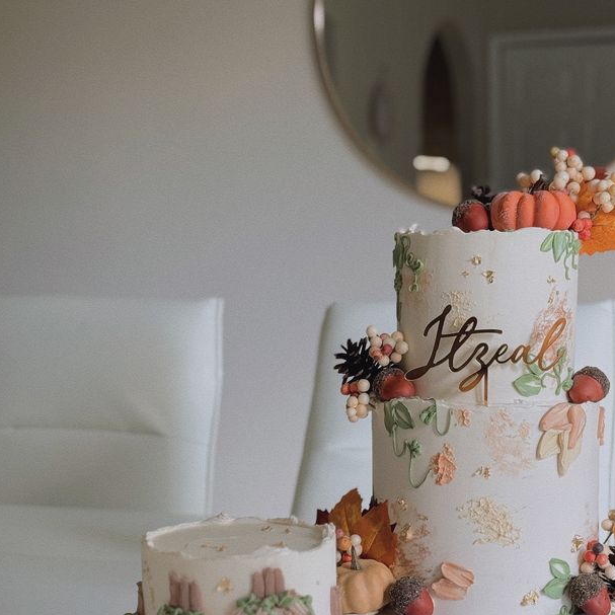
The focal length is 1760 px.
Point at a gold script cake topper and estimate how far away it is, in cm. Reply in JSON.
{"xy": [481, 351], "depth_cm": 139.7}
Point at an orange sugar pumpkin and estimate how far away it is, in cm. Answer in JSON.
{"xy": [532, 210], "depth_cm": 139.6}
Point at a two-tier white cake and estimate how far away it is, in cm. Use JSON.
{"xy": [488, 418], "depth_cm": 138.7}
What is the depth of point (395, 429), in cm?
142.3
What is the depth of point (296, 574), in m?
1.13
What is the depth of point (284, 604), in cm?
111.9
